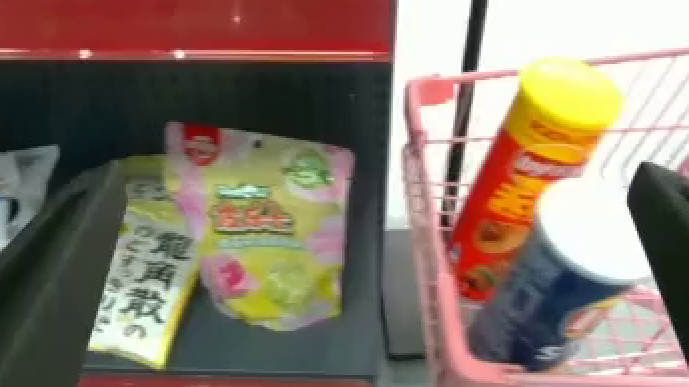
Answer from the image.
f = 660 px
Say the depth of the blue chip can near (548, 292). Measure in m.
Approx. 0.360 metres
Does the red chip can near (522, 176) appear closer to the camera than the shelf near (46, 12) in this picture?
No
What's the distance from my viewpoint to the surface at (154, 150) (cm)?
Approx. 80.3 centimetres
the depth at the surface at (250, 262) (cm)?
Approx. 61.0 centimetres
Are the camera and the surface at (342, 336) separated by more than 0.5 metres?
Yes
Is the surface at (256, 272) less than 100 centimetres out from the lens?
Yes
